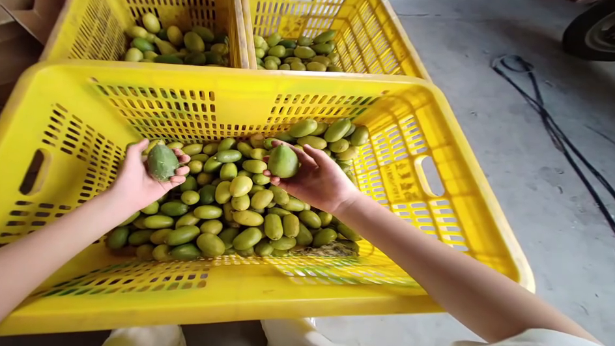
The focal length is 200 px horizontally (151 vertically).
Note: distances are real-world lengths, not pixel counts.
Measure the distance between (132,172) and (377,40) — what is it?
2.240 feet

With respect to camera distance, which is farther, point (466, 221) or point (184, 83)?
point (466, 221)

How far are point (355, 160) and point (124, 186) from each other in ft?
1.627

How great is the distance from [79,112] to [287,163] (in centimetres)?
38.3

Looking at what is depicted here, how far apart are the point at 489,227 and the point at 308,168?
0.772ft

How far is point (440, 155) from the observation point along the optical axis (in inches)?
15.31

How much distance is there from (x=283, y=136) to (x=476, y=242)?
1.209 ft

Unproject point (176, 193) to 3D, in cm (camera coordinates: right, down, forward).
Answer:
(-32.5, 7.0, 44.2)

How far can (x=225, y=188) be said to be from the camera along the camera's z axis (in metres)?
0.390

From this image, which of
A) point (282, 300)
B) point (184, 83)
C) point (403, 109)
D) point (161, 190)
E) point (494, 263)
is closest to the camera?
point (282, 300)

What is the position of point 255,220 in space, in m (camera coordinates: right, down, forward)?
(-0.104, 0.128, 0.402)

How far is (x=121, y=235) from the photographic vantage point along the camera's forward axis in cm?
34.3

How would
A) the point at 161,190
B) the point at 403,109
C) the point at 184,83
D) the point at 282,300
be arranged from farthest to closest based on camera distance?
the point at 403,109
the point at 184,83
the point at 161,190
the point at 282,300

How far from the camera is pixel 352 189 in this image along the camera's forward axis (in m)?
0.282

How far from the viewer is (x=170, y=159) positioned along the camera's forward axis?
23.1 centimetres

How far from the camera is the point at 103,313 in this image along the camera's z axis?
0.433ft

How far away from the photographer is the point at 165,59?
0.452m

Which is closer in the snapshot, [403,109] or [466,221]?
[466,221]

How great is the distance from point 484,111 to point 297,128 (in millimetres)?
836

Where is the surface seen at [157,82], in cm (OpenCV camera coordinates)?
(-22.9, -19.0, 26.6)

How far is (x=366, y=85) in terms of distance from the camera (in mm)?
382

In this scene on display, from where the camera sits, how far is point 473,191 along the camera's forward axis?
355mm

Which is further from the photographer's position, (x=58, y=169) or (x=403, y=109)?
(x=403, y=109)
